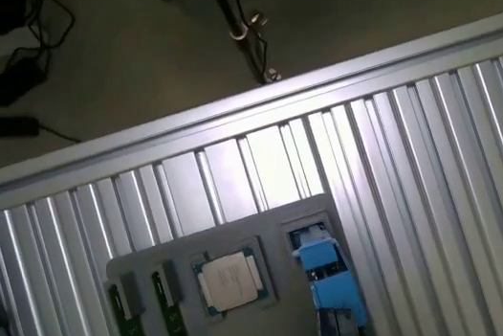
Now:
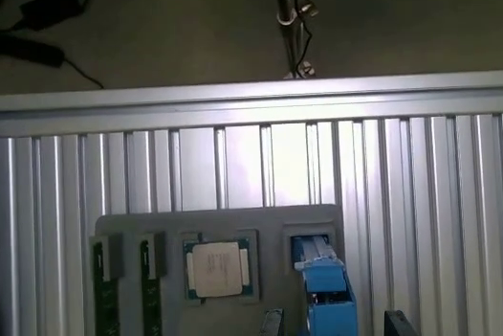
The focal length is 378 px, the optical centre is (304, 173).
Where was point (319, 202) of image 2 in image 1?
[309, 195]
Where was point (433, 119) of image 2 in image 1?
[395, 91]
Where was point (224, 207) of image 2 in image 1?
[222, 222]
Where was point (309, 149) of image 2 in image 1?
[287, 148]
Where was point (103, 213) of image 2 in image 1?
[111, 257]
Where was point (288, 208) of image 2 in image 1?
[281, 207]
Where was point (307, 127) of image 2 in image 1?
[280, 129]
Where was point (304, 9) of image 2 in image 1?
[253, 20]
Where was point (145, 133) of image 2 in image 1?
[131, 173]
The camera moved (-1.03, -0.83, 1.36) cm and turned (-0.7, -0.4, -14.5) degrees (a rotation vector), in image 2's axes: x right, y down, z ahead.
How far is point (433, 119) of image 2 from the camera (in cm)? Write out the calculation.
Same point in image 1: (395, 91)
Lens distortion: small
Corrected for the turn = (395, 91) rotated by (0.7, 0.4, 14.5) degrees = (416, 112)
Shift in x = 416 − 433 = -17 px
Pixels from centre = 416 − 304 = 112 px
Depth = (focal length × move right − pixels from centre × move ahead) ÷ shift = (378 × (-1.03) − 112 × 1.36) ÷ (-17) = (-389.34 − 152.32) ÷ (-17) = -541.66 ÷ (-17) = 31.9 cm
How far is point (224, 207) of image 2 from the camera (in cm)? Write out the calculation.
Same point in image 1: (222, 222)
Lens distortion: small
Corrected for the turn = (222, 222) rotated by (0.7, 0.4, 14.5) degrees = (216, 196)
Shift in y = 196 − 207 = -11 px
Pixels from centre = 196 − 173 = 23 px
Depth = (focal length × move down − pixels from centre × move ahead) ÷ shift = (378 × (-0.83) − 23 × 1.36) ÷ (-11) = (-313.74 − 31.28) ÷ (-11) = -345.02 ÷ (-11) = 31.4 cm
